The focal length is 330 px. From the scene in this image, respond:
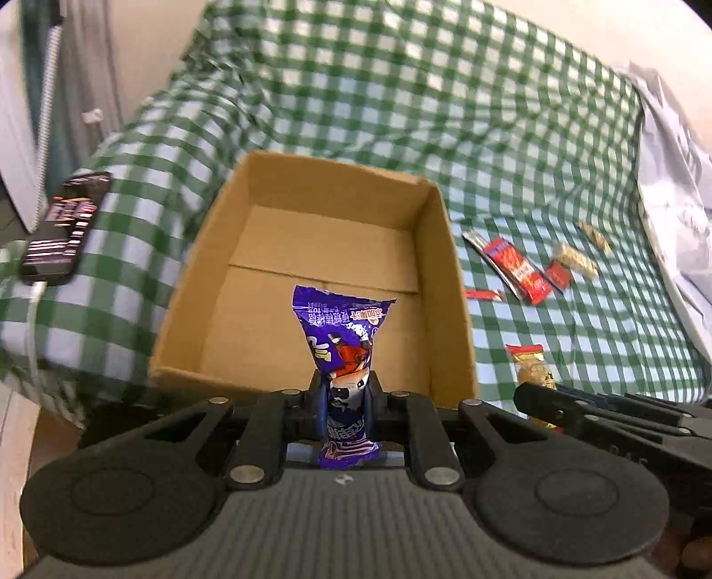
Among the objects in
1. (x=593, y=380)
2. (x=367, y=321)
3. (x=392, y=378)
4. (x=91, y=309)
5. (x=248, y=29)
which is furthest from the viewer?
(x=248, y=29)

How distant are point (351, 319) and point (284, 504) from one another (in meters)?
0.073

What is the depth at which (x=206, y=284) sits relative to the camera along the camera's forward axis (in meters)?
0.347

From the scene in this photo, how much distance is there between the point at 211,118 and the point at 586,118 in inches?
34.20

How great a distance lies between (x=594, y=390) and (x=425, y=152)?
538mm

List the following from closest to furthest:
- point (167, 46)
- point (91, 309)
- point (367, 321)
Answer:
1. point (367, 321)
2. point (91, 309)
3. point (167, 46)

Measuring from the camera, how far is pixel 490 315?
1.585 ft

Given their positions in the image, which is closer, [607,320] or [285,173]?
[285,173]

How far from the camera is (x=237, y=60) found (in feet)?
1.774

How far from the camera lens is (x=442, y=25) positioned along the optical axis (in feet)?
1.663

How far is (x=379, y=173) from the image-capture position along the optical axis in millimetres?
447

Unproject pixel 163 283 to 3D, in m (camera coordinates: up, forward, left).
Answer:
(0.016, 0.329, 0.205)

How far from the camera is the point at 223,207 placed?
1.194 feet

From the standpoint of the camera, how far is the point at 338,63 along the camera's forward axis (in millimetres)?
565

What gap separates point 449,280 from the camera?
364 mm

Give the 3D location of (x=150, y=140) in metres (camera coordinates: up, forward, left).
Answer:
(0.220, 0.366, 0.275)

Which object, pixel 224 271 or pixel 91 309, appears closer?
pixel 91 309

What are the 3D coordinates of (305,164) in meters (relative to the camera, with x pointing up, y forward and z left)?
(0.190, 0.442, 0.059)

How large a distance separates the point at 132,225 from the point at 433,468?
36.0 centimetres

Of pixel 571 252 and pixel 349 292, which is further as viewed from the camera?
pixel 571 252

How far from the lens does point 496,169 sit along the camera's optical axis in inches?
25.08

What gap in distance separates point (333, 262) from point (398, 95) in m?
0.428

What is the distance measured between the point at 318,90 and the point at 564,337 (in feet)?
2.211
